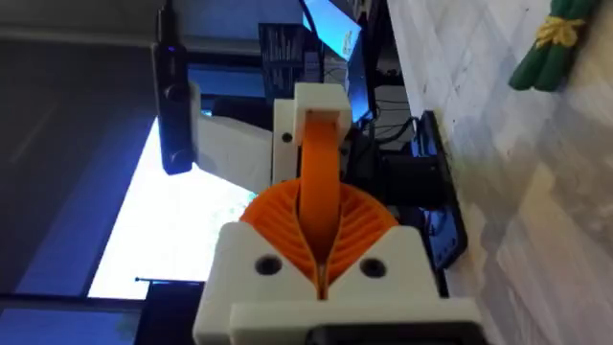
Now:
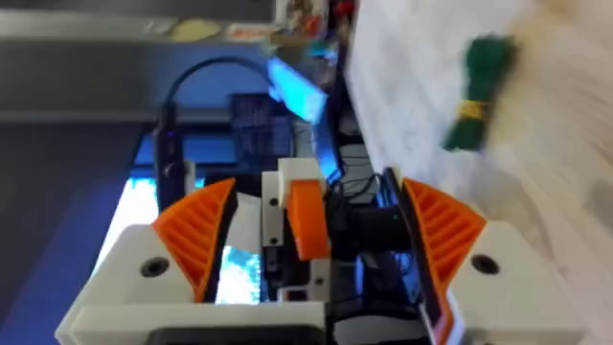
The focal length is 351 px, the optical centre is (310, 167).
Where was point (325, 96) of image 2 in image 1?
[359, 27]
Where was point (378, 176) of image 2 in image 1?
[416, 121]
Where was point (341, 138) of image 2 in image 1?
[377, 77]
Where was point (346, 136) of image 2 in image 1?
[383, 75]
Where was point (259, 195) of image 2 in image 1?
[270, 128]
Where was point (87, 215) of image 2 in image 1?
[120, 140]
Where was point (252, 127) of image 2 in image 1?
[283, 62]
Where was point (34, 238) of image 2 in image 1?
[71, 158]
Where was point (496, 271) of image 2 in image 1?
on the gripper
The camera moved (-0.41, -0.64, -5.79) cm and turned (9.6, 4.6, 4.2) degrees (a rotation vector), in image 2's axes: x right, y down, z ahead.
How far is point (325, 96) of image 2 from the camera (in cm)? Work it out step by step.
Same point in image 1: (359, 27)
Lens distortion: small
With the camera's turn undone = (359, 27) rotated by (-9.6, -4.6, -4.2) degrees = (321, 90)
Parallax in y = 90 - 96 = -6 px, too small to triangulate
Estimated depth ≈ 113.1 cm
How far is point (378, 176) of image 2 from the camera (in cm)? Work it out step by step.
Same point in image 1: (416, 121)
Lens distortion: small
With the camera's turn undone = (416, 121) rotated by (-9.6, -4.6, -4.2) degrees = (384, 174)
Parallax in x = 384 - 378 = 6 px, too small to triangulate
Estimated depth ≈ 56.0 cm
